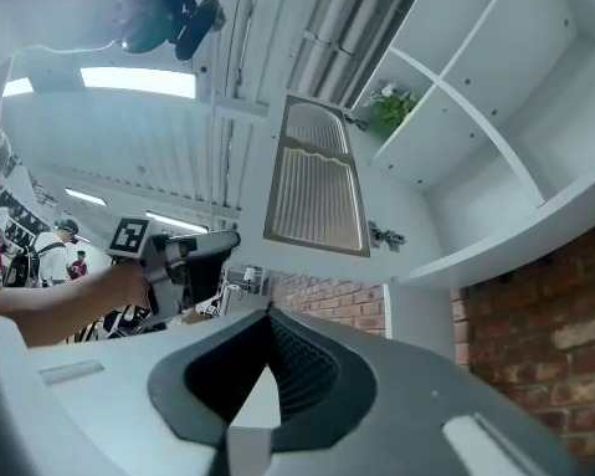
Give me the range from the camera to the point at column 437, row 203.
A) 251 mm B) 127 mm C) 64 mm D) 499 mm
D
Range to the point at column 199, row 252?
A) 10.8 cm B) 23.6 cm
B
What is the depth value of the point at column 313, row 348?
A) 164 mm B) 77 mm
B
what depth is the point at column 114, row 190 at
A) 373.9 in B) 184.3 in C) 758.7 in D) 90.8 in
D
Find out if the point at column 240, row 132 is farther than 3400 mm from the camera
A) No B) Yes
A
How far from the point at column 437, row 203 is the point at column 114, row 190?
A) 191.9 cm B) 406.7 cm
B
